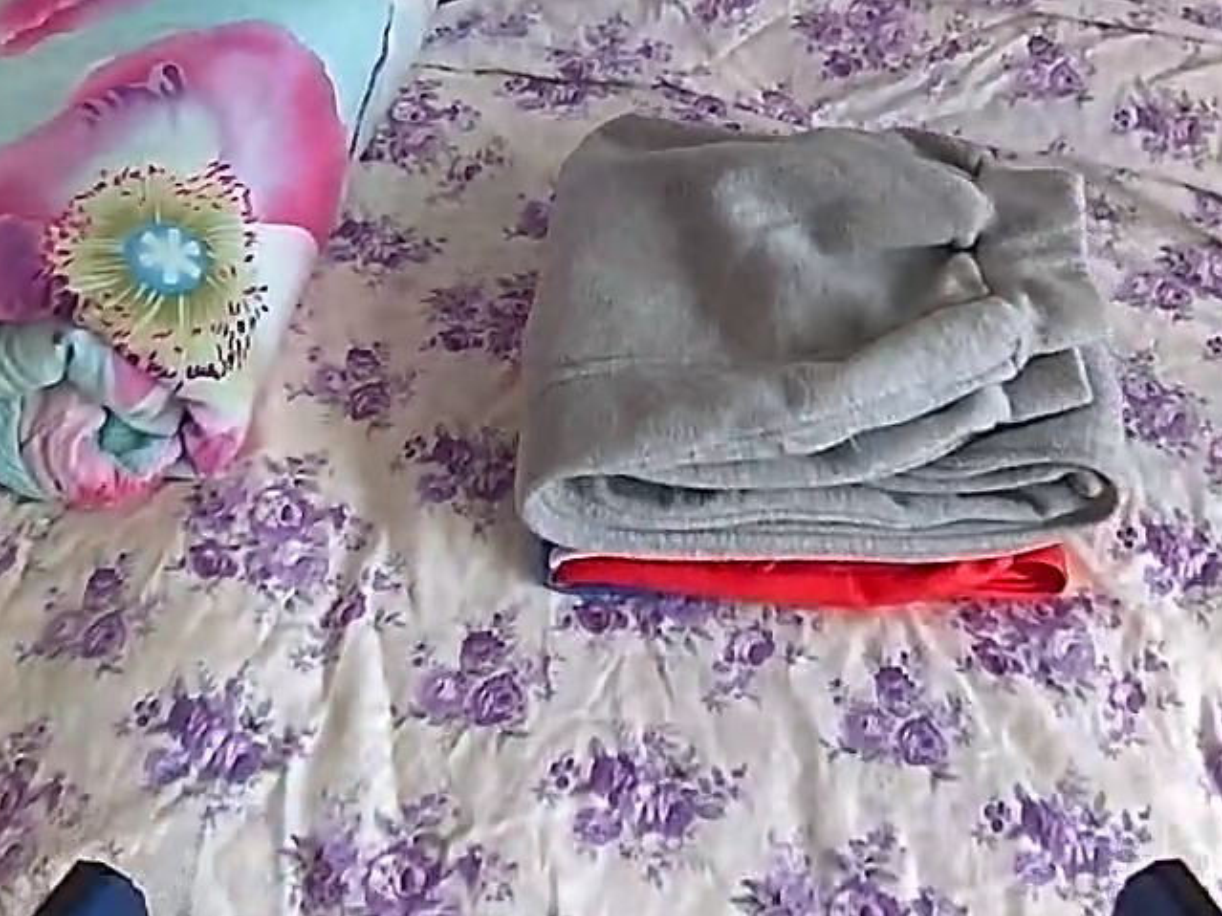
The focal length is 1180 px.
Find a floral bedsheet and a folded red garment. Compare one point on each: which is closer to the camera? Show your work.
Floral bedsheet: at (561, 884), depth ≈ 39.2 cm
Folded red garment: at (829, 582), depth ≈ 45.4 cm
Compare the depths: 39.2 < 45.4
Closer to the camera: floral bedsheet
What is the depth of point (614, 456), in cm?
40.0
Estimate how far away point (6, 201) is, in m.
0.414
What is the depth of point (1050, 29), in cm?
59.4
